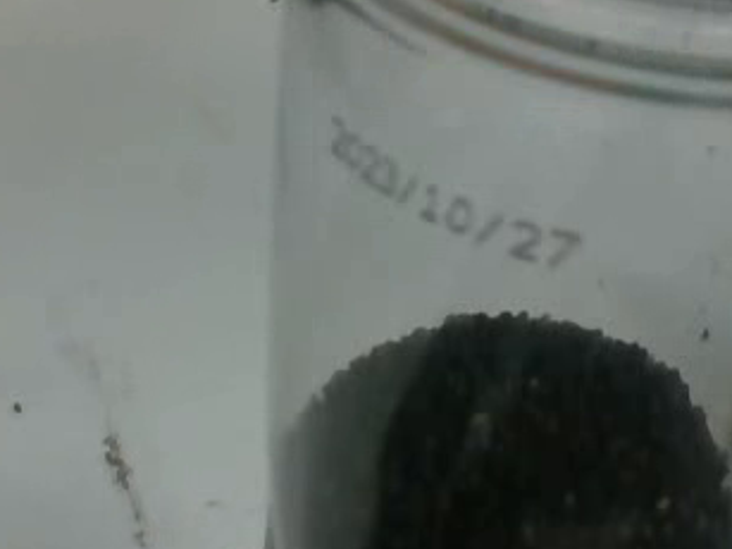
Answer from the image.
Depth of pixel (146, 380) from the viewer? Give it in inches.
Its depth is about 15.3 inches.
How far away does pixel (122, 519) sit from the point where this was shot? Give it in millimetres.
It's about 349 millimetres away.
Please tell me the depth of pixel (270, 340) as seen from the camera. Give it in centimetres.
I'd estimate 39.2 centimetres.
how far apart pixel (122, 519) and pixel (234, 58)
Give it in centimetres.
22.8 centimetres or so.
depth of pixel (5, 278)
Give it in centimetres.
Somewhere near 41.0 centimetres.
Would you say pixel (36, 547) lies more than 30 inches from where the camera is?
No
